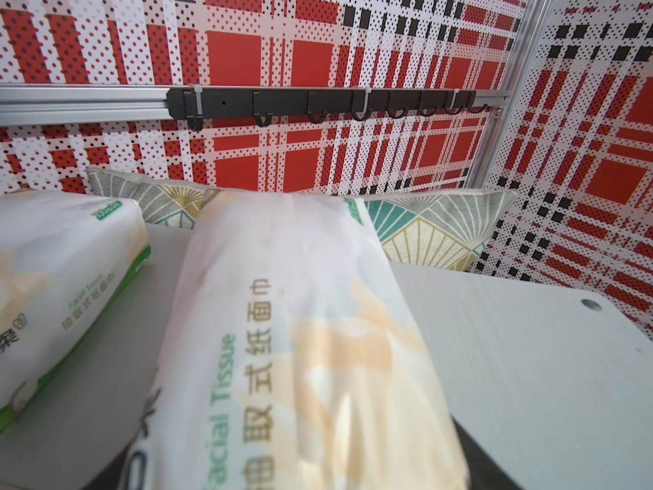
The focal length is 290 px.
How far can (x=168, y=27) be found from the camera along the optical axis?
284 millimetres

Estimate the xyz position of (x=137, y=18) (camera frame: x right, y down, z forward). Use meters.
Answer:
(-0.188, -0.210, 0.265)

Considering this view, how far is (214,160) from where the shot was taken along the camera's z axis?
386mm

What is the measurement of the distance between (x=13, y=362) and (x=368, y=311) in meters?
0.157

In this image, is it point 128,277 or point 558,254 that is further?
point 558,254

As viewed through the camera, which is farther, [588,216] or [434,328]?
[588,216]

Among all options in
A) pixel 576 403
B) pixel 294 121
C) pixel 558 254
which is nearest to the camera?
pixel 576 403

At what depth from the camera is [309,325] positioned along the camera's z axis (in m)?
0.070

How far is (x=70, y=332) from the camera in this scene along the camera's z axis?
0.481ft

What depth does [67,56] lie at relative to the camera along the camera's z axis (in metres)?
0.246

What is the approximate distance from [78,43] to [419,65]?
510 mm

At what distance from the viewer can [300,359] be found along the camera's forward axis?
0.211 ft

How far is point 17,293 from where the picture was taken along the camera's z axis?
118 millimetres

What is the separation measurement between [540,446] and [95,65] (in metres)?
0.436

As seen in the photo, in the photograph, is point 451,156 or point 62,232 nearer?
point 62,232

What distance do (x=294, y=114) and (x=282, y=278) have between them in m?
0.348

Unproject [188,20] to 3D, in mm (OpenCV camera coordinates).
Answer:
(-148, -225, 292)

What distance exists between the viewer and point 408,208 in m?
0.306

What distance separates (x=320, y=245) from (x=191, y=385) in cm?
5.2

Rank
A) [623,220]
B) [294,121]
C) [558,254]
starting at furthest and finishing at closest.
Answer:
[558,254] > [623,220] > [294,121]

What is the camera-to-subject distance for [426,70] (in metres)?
0.553

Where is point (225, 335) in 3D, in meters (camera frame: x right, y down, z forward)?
(-0.024, 0.020, 0.066)
